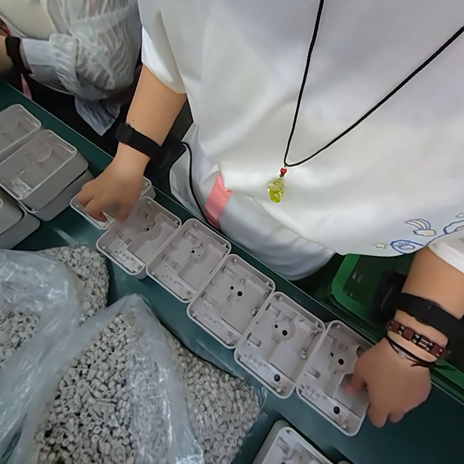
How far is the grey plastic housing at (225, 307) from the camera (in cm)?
43.3
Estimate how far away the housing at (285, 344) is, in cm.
40.7
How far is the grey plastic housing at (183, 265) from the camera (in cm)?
45.1
